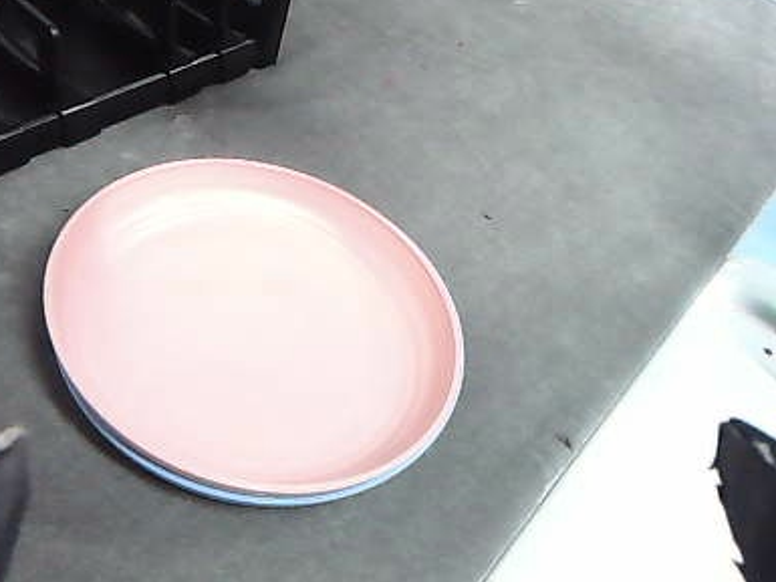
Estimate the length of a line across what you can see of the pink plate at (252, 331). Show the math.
Actual span ≈ 20.1 cm
Opposite edges: (47, 273), (460, 382)
Span in pixels = sqrt((460 - 47)^2 + (382 - 273)^2) = 427 px
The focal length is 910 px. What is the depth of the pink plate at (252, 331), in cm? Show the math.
Depth = focal length * actual span / span in pixels = 910 * 20.1 / 427 = 42.8 cm
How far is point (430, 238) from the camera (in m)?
0.558
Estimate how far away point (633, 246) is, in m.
0.605
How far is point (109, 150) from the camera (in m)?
0.537
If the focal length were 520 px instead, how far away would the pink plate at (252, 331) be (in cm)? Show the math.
Depth = focal length * actual span / span in pixels = 520 * 20.1 / 427 = 24.5 cm
